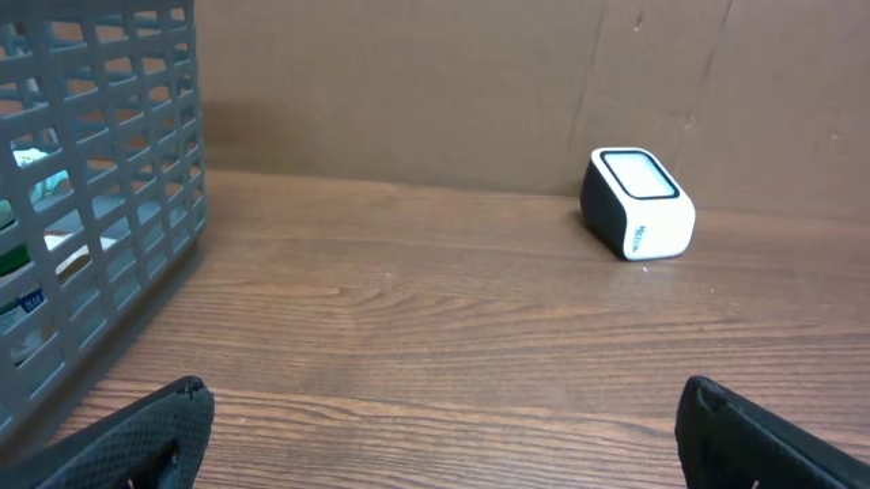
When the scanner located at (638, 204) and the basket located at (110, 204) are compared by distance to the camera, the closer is the basket.
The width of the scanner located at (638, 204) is 12.0 centimetres.
